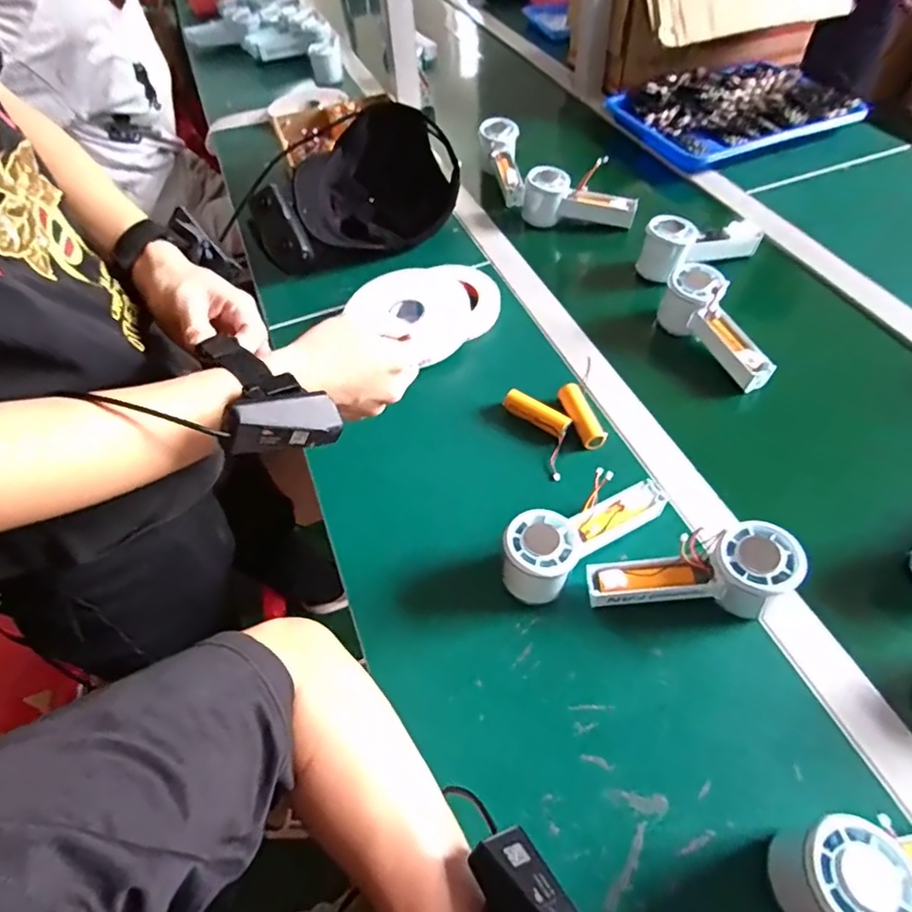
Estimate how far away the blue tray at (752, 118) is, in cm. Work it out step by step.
Endpoints: (607, 99), (868, 113)
Actual span: about 41.5 cm
Apparent span = sqrt((868 - 607)^2 + (113 - 99)^2) = 261 px
Focal length: about 570 px
Depth = focal length * actual span / apparent span = 570 * 41.5 / 261 = 90.6 cm
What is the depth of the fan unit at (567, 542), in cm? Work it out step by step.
Endpoints: (508, 592), (651, 479)
Actual span: about 15.1 cm
Apparent span = sqrt((651 - 508)^2 + (592 - 479)^2) = 182 px
Depth = focal length * actual span / apparent span = 570 * 15.1 / 182 = 47.3 cm
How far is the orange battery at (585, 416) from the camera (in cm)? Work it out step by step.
Endpoints: (563, 385), (600, 447)
Actual span: about 7.2 cm
Apparent span = sqrt((600 - 563)^2 + (447 - 385)^2) = 72 px
Depth = focal length * actual span / apparent span = 570 * 7.2 / 72 = 57.0 cm
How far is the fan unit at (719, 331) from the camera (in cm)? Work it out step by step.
Endpoints: (667, 284), (776, 368)
Actual span: about 14.7 cm
Apparent span = sqrt((776 - 667)^2 + (368 - 284)^2) = 138 px
Depth = focal length * actual span / apparent span = 570 * 14.7 / 138 = 60.7 cm
